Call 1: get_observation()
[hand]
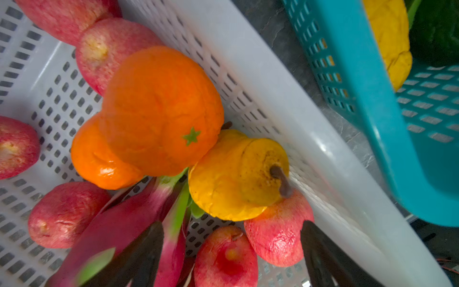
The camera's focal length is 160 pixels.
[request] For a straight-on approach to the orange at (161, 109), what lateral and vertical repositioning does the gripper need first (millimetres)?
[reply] 30 mm to the left, 66 mm up
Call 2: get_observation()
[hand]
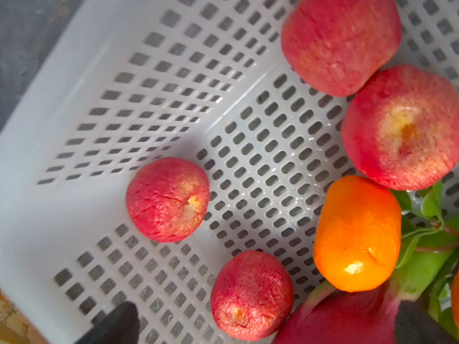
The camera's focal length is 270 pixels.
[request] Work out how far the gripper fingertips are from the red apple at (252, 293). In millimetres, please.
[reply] ~89 mm
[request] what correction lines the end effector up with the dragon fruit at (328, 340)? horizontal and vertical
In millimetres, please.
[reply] 37 mm to the right, 69 mm down
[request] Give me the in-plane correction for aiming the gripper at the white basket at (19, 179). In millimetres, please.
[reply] 115 mm to the left, 22 mm up
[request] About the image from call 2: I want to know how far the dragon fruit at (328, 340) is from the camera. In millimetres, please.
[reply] ~156 mm
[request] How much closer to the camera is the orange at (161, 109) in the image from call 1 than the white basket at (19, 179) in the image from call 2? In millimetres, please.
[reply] 58 mm
